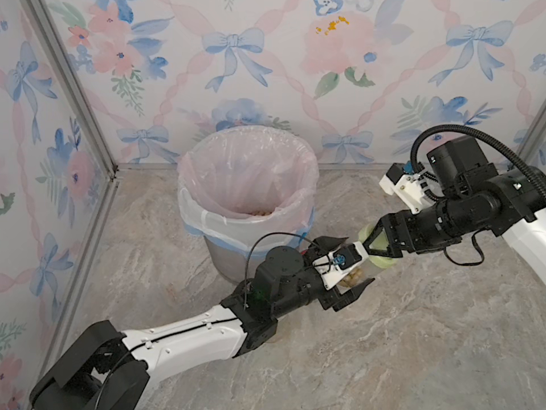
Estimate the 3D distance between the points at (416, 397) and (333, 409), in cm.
16.7
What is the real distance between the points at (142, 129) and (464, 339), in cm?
96.6
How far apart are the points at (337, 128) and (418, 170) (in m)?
0.55
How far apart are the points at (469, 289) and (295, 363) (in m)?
0.44
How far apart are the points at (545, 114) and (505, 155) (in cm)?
74.0
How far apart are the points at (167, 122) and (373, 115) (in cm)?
55.2
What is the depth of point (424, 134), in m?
0.61
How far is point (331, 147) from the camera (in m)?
1.22
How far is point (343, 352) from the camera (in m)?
0.90
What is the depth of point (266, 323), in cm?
64.6
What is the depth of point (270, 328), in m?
0.64
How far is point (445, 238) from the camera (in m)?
0.62
